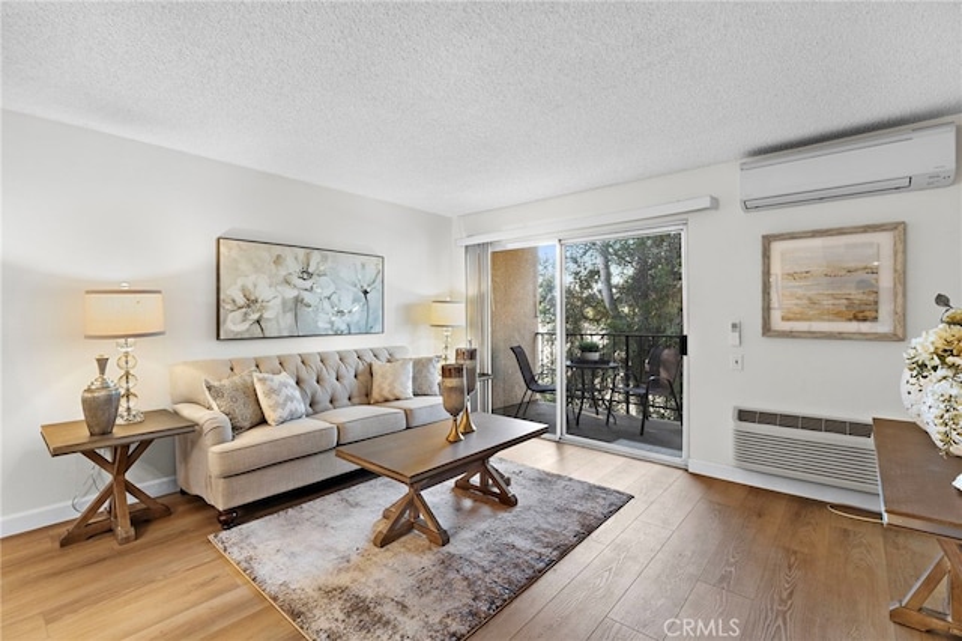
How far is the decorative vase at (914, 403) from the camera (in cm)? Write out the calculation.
Edge pixels: (903, 369), (926, 430)
Actual span ≈ 27.5 cm
Span in pixels = √((926 − 903)² + (430 − 369)²) = 65 px
Focal length ≈ 440 px
Depth = focal length × actual span ÷ span in pixels = 440 × 27.5 ÷ 65 = 186.2 cm
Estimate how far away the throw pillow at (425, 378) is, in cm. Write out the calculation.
Edge pixels: (425, 356), (425, 395)
Actual span ≈ 37.2 cm
Span in pixels = 395 − 356 = 39 px
Depth = focal length × actual span ÷ span in pixels = 440 × 37.2 ÷ 39 = 419.7 cm
